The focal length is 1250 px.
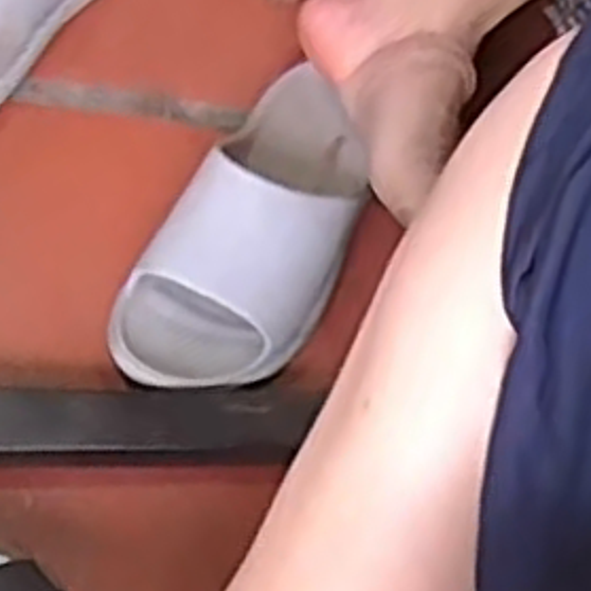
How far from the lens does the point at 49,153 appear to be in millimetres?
778

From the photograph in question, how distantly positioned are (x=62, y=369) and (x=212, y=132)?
0.192 metres

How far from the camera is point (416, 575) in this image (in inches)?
19.41

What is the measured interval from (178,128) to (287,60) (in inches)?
3.46

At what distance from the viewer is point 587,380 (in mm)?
460

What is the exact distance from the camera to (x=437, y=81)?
715mm

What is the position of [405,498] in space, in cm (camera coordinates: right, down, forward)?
(4.3, 7.9, 49.3)

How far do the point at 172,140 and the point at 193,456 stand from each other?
22.0 cm

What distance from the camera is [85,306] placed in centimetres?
73.1

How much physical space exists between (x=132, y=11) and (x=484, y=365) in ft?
1.518

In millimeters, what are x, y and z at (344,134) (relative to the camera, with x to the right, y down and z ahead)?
(29, -98, 786)

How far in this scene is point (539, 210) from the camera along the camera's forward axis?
0.470 metres

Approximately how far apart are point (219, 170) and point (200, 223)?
0.032m

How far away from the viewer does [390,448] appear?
498 mm

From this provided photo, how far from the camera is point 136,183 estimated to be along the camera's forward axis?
2.540 ft

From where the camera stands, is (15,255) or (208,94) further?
(208,94)

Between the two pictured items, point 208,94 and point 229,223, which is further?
point 208,94

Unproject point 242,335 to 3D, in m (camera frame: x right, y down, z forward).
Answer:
(-0.030, 0.023, 0.703)

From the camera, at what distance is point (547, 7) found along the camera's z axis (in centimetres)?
80.0

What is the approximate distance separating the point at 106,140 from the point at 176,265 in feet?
0.413
